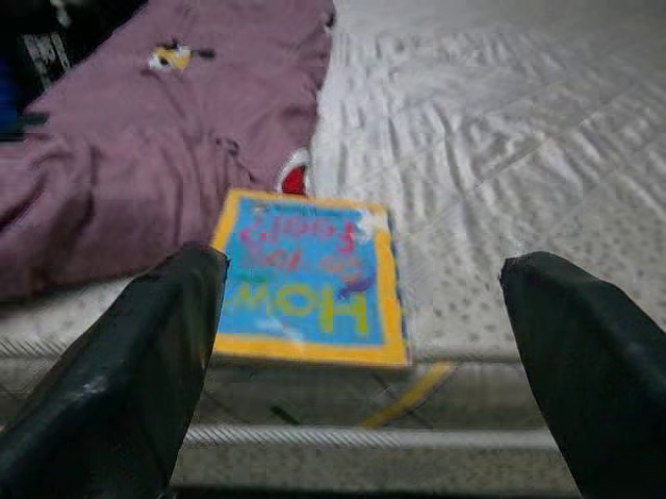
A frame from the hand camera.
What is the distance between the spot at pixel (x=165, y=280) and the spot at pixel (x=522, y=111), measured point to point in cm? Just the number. 66.9
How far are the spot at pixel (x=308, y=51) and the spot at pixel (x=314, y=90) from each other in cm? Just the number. 18.0
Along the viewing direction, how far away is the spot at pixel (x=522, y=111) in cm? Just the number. 62.8
